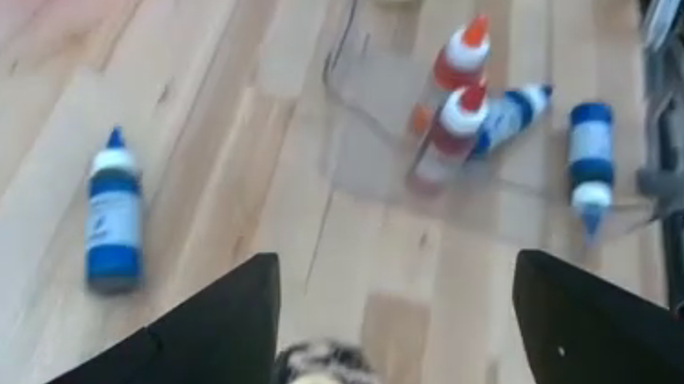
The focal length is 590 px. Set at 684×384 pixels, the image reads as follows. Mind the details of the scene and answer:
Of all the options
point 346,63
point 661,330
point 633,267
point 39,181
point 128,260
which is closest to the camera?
point 661,330

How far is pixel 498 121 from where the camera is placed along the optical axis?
18.37 inches

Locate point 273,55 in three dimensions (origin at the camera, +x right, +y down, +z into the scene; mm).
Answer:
(-59, -118, 512)

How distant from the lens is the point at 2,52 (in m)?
0.468

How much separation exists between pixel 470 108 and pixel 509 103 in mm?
104

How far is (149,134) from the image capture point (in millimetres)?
454

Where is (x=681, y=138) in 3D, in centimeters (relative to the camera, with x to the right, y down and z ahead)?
(30.7, -4.9, 52.6)

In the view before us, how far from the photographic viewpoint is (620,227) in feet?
1.592

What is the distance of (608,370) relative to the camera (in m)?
0.076

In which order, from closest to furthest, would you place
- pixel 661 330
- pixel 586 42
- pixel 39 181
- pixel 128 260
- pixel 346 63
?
1. pixel 661 330
2. pixel 128 260
3. pixel 39 181
4. pixel 346 63
5. pixel 586 42

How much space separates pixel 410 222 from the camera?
455 mm

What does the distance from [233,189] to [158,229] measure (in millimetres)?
61

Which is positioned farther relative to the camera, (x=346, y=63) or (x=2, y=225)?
(x=346, y=63)

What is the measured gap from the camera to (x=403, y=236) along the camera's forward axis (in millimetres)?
448

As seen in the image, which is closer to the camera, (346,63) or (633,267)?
(633,267)

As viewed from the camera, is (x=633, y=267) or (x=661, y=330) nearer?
(x=661, y=330)

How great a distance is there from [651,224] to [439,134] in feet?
0.726

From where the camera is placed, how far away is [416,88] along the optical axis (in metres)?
0.521

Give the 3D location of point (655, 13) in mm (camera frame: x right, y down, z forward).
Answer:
(322, -183, 594)

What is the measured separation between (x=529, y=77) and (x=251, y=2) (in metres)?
0.267

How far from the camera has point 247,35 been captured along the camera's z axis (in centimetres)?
51.9

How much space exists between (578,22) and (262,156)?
1.200 ft

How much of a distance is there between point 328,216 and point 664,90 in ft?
1.203
